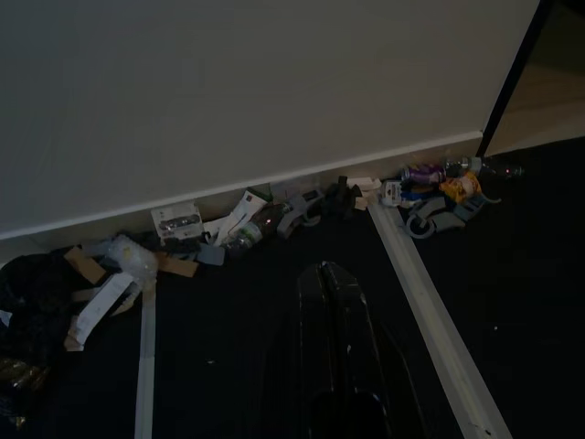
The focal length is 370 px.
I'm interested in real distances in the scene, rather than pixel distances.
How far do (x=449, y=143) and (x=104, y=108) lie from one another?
20.37 inches

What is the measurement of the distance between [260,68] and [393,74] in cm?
18.5

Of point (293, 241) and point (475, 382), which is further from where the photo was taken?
point (293, 241)

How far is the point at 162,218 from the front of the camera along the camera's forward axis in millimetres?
587

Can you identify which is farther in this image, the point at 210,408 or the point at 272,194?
the point at 272,194

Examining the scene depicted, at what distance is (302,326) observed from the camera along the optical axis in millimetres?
79

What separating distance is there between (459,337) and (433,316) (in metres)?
0.039

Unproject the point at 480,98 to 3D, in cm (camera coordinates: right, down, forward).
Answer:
(28.6, -18.5, 57.5)

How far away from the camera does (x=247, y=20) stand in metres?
0.416

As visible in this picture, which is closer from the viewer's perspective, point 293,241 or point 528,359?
point 528,359

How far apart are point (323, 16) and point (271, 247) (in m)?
0.325

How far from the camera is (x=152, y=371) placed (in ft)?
1.552

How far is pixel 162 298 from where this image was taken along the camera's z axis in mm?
537

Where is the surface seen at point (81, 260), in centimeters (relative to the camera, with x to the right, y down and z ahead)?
(-33.4, 6.6, 58.0)

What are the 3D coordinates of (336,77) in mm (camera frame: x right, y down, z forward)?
(55, -186, 494)

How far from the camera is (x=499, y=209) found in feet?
1.945

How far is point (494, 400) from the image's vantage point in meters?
0.421

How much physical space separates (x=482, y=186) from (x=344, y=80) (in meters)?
0.303

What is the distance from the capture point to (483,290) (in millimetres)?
508

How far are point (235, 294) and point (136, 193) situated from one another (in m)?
0.212

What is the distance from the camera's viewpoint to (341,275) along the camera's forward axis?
94mm
